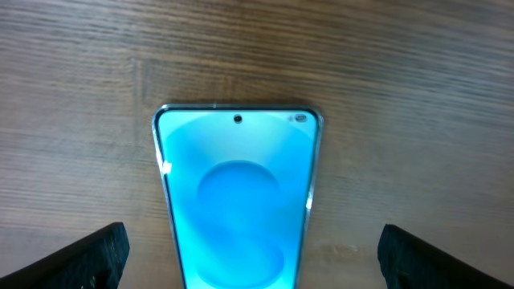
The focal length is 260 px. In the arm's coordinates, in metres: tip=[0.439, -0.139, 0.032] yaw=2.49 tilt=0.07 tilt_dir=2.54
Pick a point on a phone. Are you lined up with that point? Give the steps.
Phone: at (238, 151)
Where the gripper would land: (250, 182)
Offset right in the image ≈ -0.006 m
Offset up in the image ≈ 0.017 m
Image right, in the arm's axes = (cos(yaw), sin(yaw)) = (cos(2.49), sin(2.49)) = (-0.795, 0.606)
Image up, in the arm's axes = (-sin(yaw), cos(yaw)) = (-0.606, -0.795)
Move = offset right × image right + offset up × image up = -0.006 × (-0.795, 0.606) + 0.017 × (-0.606, -0.795) = (-0.006, -0.017) m
Goal = tip + move = (0.439, -0.139) + (-0.006, -0.017) = (0.433, -0.156) m
Distance to move = √((-0.006)² + (-0.017)²) = 0.018 m
Lined up (within 0.02 m)? 0.018 < 0.02, so yes
